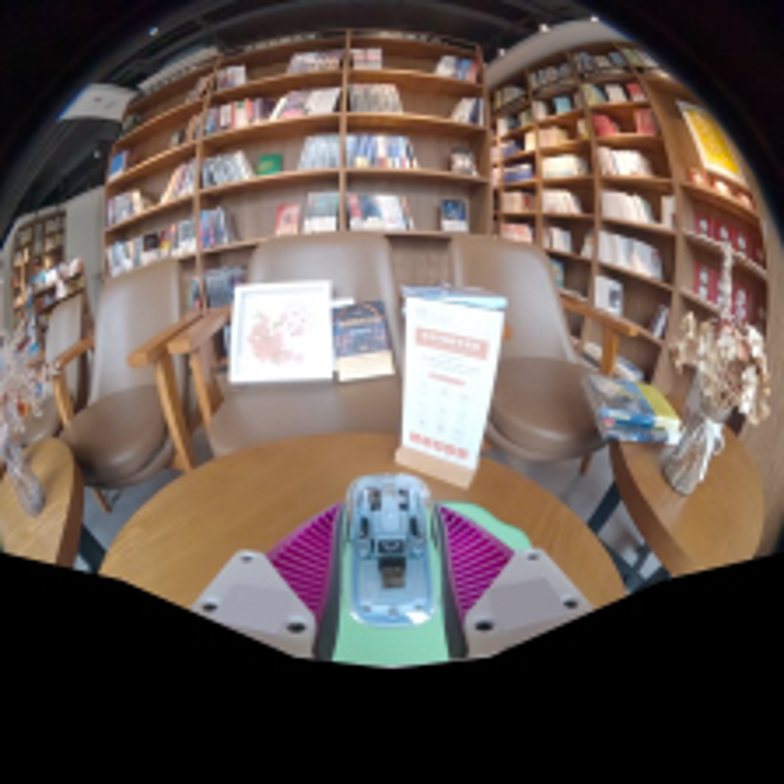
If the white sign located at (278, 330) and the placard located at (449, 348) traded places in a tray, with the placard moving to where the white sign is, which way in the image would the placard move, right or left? left
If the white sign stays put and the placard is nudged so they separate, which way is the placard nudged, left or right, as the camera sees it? right
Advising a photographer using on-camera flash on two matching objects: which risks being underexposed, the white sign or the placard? the white sign
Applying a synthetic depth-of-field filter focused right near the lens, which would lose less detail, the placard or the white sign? the placard
